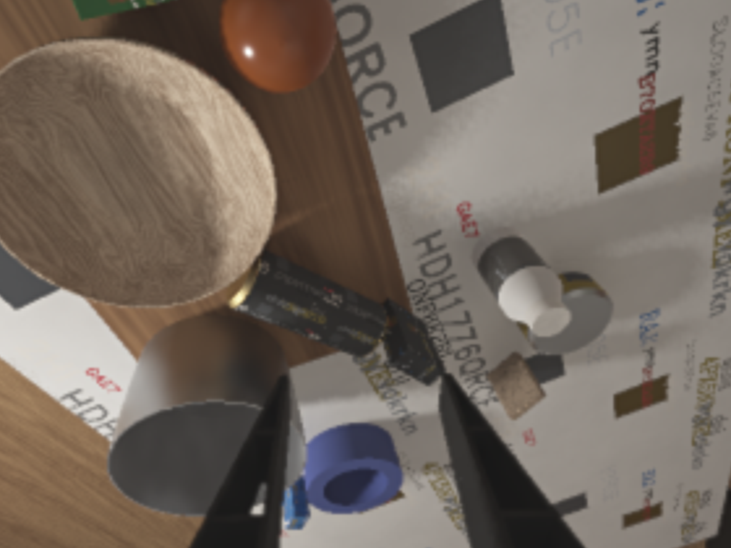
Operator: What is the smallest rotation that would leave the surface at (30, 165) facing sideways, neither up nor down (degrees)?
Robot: 53
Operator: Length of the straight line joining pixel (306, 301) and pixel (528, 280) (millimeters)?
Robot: 173
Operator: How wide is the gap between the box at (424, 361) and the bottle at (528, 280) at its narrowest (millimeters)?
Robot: 72
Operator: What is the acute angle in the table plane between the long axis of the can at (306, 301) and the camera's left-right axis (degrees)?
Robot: 37
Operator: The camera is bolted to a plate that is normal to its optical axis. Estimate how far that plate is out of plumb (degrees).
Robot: 52
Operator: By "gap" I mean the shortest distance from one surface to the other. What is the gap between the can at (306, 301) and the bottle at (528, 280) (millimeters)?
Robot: 89
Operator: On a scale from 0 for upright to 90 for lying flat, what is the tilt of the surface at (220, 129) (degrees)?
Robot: 57
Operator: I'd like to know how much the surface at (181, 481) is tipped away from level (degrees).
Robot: 86
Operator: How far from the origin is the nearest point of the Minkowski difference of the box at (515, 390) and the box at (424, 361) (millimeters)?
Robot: 122
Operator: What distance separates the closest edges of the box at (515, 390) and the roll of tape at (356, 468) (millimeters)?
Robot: 135
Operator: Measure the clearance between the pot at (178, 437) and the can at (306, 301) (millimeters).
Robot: 28
